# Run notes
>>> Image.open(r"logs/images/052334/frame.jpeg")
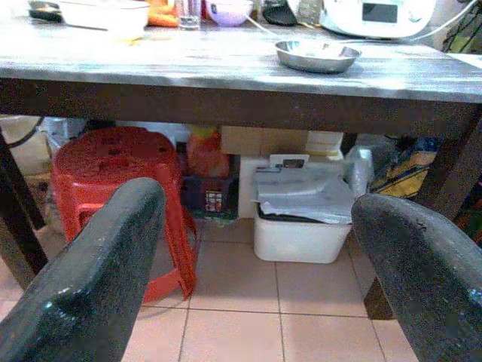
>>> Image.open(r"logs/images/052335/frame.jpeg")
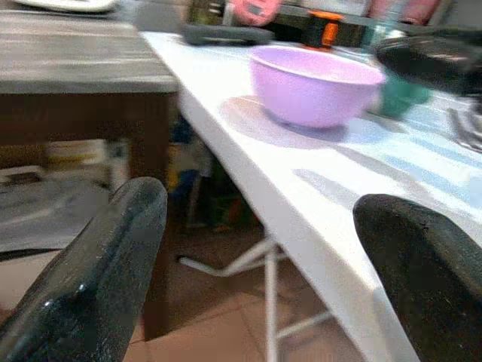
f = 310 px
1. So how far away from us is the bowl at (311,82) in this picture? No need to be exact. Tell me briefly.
About 0.27 m from the camera.
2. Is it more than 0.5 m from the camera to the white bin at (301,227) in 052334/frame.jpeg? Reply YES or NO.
YES.
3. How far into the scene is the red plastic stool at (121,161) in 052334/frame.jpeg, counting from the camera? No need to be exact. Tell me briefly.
Roughly 0.75 m from the viewpoint.
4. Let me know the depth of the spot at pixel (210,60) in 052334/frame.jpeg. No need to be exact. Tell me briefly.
About 0.57 m.
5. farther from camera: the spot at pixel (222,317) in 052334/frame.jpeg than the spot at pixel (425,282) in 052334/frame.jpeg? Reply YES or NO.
YES.
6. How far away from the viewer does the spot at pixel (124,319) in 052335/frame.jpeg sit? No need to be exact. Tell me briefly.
Estimated at 0.07 m.
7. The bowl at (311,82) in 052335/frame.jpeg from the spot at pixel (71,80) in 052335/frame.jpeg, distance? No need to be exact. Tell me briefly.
My estimate is 0.28 m.
